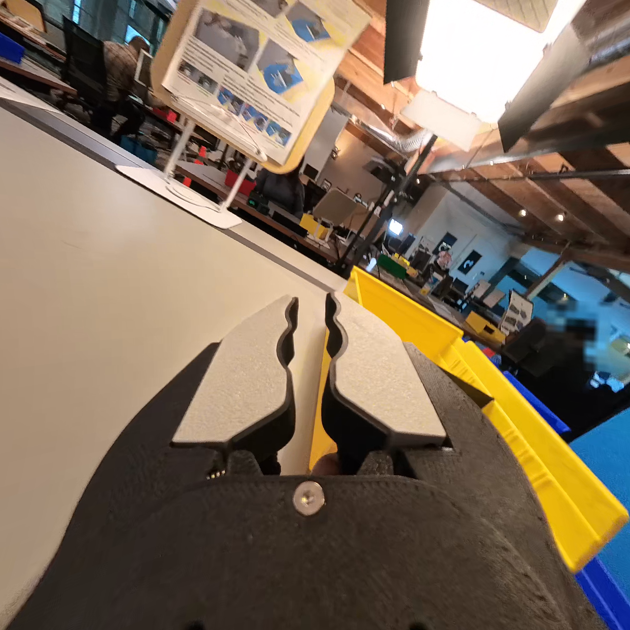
| the point at x=625, y=130/the point at x=324, y=59 closer to camera | the point at x=324, y=59 |
| lens-to-point at x=583, y=26 distance | 2009 mm |
| Distance (the point at x=247, y=285, the point at x=278, y=390) | 346 mm |
| direct distance the point at x=583, y=26–the point at x=324, y=59 | 2962 mm |
| the point at x=132, y=373 depth from viewpoint | 191 mm |
| distance from the point at x=276, y=224 to the point at x=625, y=130 | 3188 mm |
